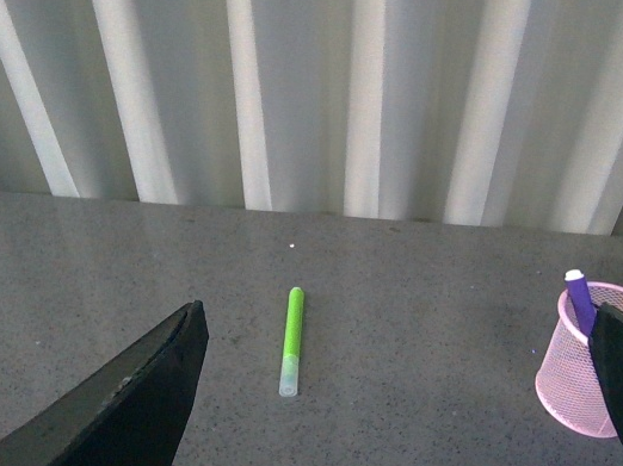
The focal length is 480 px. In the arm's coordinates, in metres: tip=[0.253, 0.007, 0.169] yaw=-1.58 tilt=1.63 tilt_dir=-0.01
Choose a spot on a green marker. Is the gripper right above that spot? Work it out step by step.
Green marker: pixel (289, 341)
Where the gripper would land: below the picture
Gap right in the picture: about -0.061 m
Gap up in the picture: about 0.276 m
Picture right, in the arm's axes = (cos(yaw), sin(yaw)) = (cos(-1.58), sin(-1.58)) = (-0.009, -1.000)
Picture up, in the arm's axes = (-sin(yaw), cos(yaw)) = (1.000, -0.009)
Move = gap right * picture right + gap up * picture up = -0.061 * (-0.009, -1.000) + 0.276 * (1.000, -0.009) = (0.277, 0.059) m
Goal = tip + move = (0.253, 0.007) + (0.277, 0.059) = (0.530, 0.066) m
Length of the move = sqrt(0.277^2 + 0.059^2) = 0.283 m
Lined up (within 0.02 m)? 0.283 >= 0.02, so no
